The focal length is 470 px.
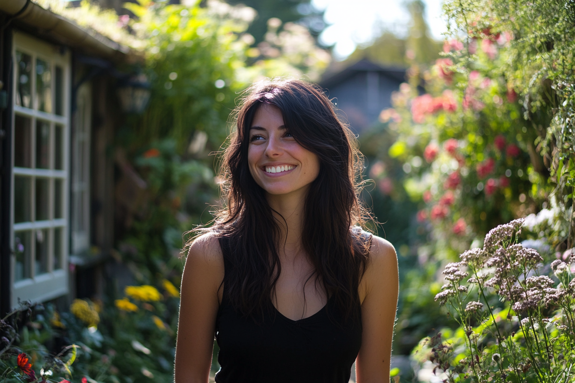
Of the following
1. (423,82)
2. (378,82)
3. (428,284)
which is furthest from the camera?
(378,82)

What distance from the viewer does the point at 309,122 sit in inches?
67.4

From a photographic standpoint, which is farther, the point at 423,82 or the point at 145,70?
the point at 423,82

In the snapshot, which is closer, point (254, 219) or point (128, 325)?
point (254, 219)

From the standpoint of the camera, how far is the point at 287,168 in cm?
171

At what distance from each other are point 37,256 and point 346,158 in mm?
2552

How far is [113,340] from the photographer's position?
3.48m

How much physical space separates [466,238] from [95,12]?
3786mm

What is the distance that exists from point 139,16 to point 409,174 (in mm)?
3720

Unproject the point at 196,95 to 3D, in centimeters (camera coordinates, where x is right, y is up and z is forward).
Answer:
(-91, 96, 472)

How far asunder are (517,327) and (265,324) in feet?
5.34

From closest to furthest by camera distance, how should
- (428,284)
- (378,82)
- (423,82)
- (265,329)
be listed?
(265,329) → (428,284) → (423,82) → (378,82)

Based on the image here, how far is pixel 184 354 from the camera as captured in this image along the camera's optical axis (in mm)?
1642

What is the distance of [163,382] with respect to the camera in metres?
3.21

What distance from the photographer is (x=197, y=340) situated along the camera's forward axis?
163 cm

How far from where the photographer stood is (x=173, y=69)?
4.65 m

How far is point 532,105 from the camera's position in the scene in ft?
7.36

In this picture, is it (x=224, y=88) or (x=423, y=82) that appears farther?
(x=423, y=82)

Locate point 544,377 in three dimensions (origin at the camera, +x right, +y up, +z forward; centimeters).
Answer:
(78, -56, 144)

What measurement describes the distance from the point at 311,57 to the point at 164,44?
4470 millimetres

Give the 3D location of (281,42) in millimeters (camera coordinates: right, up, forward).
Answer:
(-111, 2672, 8445)

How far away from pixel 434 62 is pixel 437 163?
98cm

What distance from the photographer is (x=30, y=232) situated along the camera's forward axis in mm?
3199
